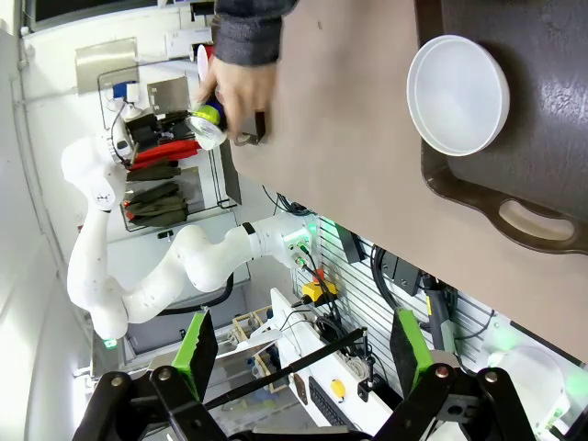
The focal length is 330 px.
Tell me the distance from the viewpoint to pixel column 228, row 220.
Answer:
Maybe 4374 millimeters.
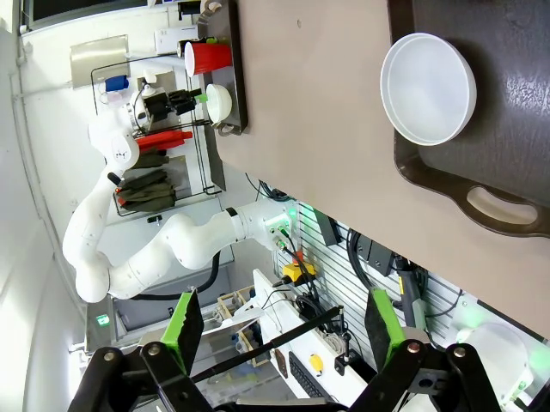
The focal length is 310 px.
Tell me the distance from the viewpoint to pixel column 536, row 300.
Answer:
Maybe 246 millimeters.
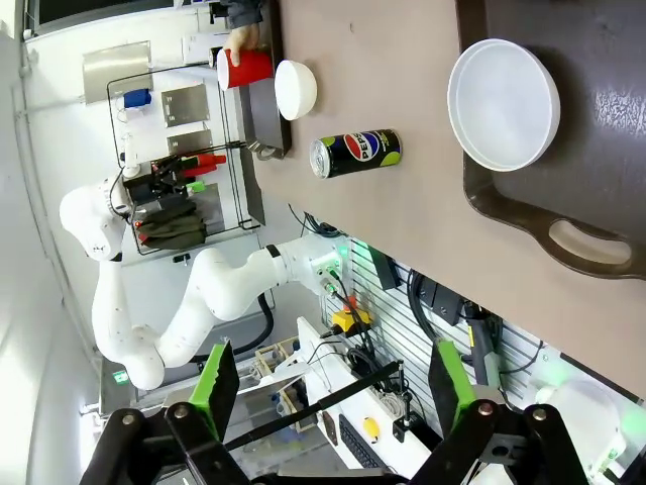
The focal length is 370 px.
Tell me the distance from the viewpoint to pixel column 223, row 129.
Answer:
Maybe 3593 millimeters.
